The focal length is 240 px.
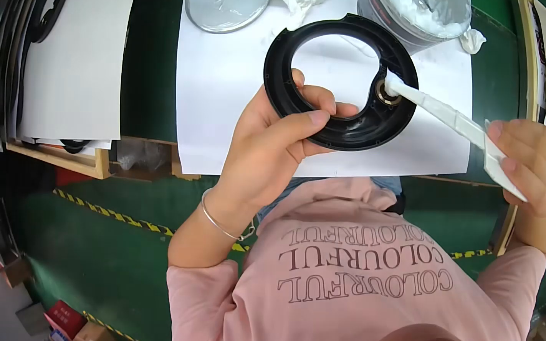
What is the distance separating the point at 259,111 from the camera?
18.5 cm

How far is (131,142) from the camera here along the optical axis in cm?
84.1

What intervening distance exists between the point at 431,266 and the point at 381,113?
0.17m

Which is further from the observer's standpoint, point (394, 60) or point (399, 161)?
point (399, 161)

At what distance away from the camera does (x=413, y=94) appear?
151 mm

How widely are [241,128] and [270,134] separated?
0.03m

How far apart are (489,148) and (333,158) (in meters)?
0.23

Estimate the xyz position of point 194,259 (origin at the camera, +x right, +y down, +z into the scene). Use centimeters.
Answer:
(-10.4, 11.6, 28.2)

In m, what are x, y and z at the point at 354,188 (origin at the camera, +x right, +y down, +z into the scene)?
(0.138, 0.031, 0.386)

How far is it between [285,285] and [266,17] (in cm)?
33.1

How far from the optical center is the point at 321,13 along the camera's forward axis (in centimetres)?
27.1

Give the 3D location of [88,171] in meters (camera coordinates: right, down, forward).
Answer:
(-0.323, 0.006, 0.317)

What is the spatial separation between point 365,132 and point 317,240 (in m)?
0.13

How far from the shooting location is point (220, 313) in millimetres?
206

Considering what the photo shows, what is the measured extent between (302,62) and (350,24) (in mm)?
120

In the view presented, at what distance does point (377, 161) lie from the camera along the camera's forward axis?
322 millimetres

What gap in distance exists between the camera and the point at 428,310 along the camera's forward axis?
6.24 inches

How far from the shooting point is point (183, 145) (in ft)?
1.11

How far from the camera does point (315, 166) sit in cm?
33.4
